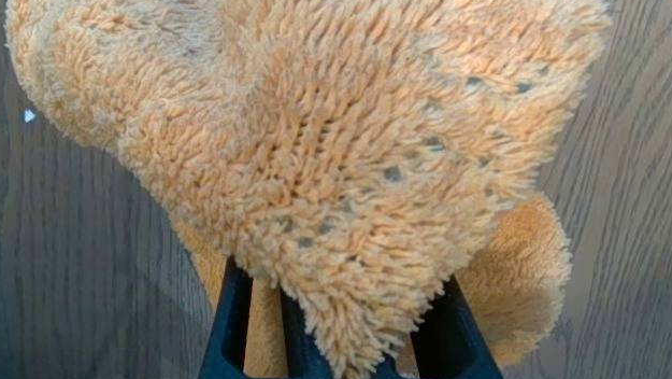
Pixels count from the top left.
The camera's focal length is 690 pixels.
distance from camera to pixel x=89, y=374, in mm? Depth: 502 mm.
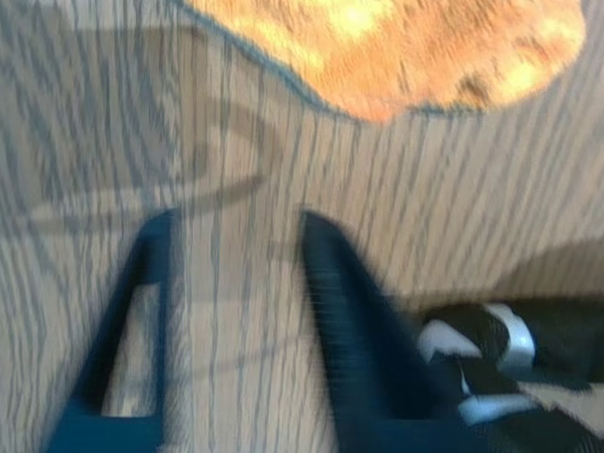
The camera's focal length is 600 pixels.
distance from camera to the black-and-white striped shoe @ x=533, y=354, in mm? Depth: 273 mm.
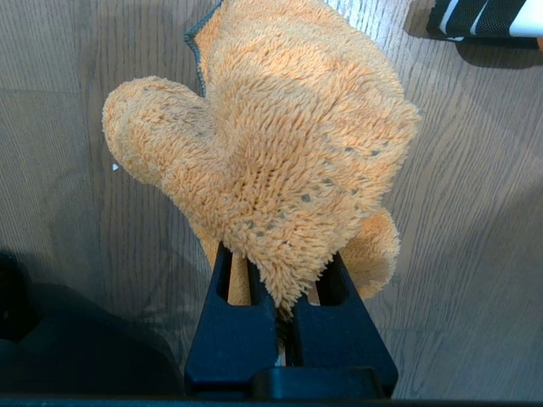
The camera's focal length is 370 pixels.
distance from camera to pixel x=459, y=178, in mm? Depth: 463 mm.
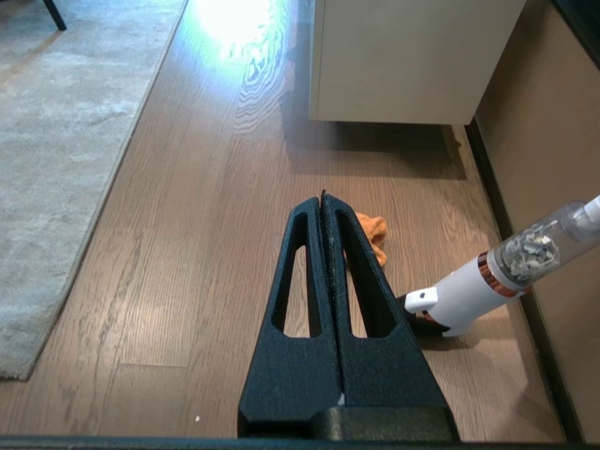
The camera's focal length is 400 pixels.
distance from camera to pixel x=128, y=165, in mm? Depth: 1004 mm.
